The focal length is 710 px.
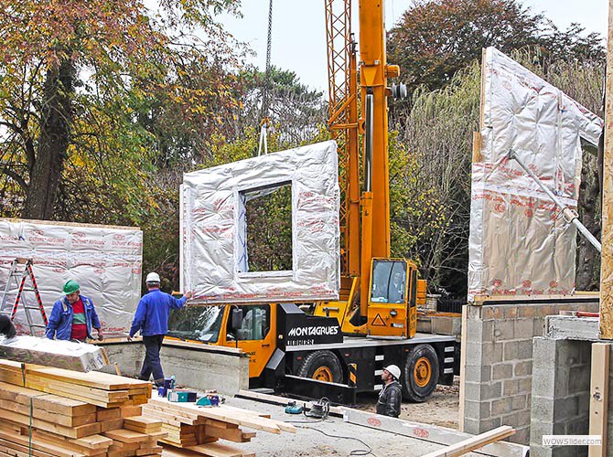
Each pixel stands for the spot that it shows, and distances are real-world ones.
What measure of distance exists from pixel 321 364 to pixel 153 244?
26.6 feet

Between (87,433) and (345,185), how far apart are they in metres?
12.0

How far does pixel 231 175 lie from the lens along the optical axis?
1075 centimetres

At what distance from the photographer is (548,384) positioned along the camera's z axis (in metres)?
5.57

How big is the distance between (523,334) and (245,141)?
13.5m

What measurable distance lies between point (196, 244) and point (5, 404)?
4227 mm

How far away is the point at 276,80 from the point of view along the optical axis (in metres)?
39.1

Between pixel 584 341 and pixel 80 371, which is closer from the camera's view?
pixel 584 341

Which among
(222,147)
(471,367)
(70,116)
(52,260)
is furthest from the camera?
(222,147)

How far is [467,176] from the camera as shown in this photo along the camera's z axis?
84.1 ft

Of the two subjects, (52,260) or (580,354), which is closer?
(580,354)

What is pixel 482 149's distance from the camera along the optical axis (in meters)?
8.68

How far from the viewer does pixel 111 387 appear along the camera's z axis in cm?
618

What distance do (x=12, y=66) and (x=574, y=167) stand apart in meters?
10.5

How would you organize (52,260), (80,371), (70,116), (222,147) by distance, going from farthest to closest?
(222,147), (70,116), (52,260), (80,371)

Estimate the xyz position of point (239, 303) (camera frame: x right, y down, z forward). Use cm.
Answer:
(-101, 114, 1061)

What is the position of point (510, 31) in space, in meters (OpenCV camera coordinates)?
(9.45, -9.15, 32.75)

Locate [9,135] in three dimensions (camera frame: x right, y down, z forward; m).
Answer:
(-6.55, -2.05, 15.57)

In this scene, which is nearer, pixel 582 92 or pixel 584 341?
pixel 584 341

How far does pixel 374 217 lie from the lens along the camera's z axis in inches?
602

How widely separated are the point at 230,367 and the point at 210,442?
3.90m

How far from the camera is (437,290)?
26.7m

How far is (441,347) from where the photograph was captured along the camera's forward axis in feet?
52.4
